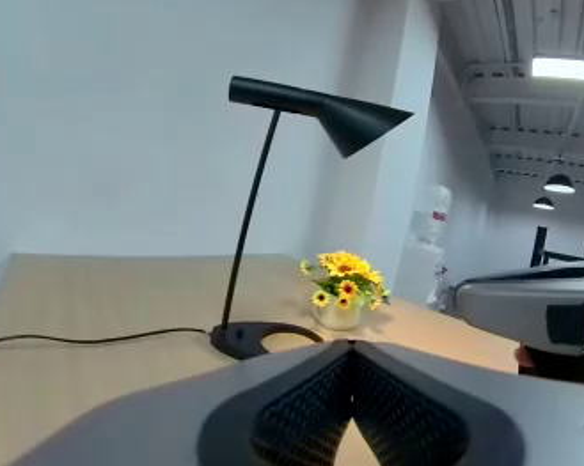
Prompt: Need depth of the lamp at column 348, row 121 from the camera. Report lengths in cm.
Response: Looks like 38.1 cm.

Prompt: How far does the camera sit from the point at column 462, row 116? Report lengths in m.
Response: Maybe 2.806 m.

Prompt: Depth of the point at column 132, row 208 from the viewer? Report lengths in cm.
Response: Approximately 77.2 cm.

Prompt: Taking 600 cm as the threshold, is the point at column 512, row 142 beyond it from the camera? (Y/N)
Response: N.

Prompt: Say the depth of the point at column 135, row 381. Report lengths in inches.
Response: Somewhere near 12.8 in.

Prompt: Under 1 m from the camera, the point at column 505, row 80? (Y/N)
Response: N.

